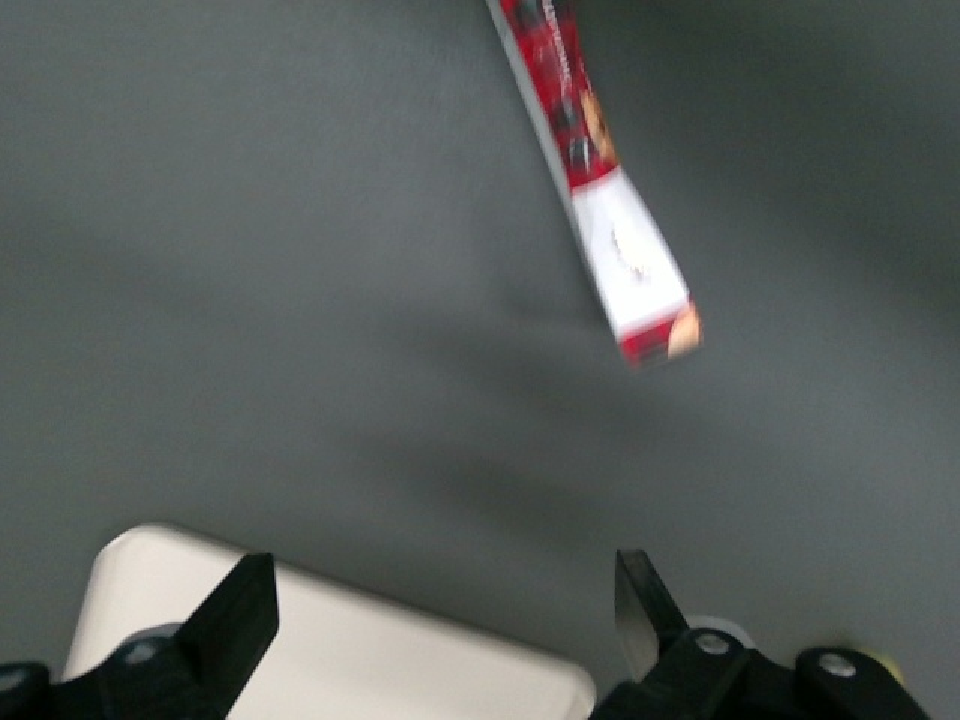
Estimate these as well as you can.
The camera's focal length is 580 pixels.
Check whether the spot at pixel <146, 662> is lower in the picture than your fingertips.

yes

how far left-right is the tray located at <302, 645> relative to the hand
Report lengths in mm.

left: 122 millimeters

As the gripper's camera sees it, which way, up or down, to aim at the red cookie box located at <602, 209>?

up

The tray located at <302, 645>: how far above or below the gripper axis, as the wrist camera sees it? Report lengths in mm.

down: 197 millimeters

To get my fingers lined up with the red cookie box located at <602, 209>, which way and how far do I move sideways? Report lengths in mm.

right: 76 millimeters

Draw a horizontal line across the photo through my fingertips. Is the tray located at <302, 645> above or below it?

below

